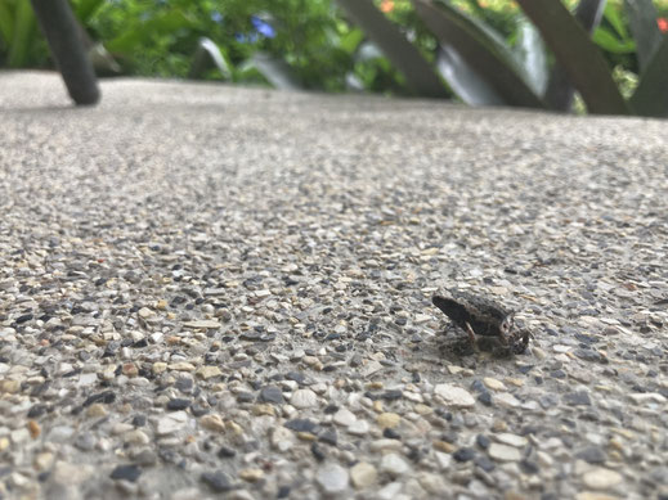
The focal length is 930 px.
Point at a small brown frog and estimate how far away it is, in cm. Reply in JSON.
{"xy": [483, 319], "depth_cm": 17.6}
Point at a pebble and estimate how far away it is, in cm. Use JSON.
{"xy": [601, 478], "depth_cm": 14.6}
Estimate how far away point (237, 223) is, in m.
0.245
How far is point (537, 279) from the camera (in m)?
0.208
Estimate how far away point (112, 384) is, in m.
0.167
